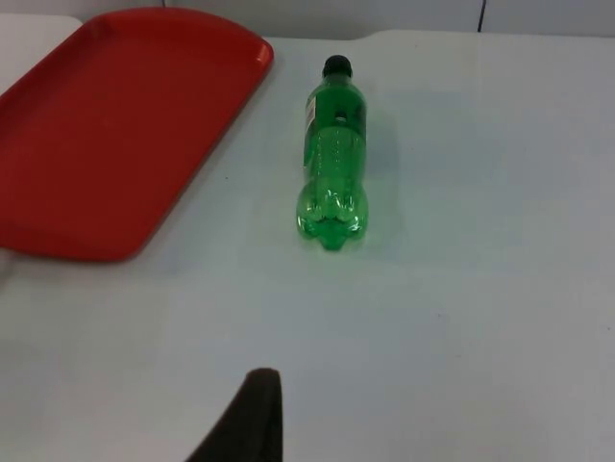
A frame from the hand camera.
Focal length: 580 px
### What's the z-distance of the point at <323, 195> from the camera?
The depth is 18.8 in.

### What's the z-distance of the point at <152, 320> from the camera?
The depth is 18.4 in.

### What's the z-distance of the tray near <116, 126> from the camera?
The depth is 24.6 in.

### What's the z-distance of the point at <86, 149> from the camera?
The depth is 23.8 in.

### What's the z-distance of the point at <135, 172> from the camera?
The depth is 22.7 in.

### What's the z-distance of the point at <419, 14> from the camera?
The depth is 28.1 in.

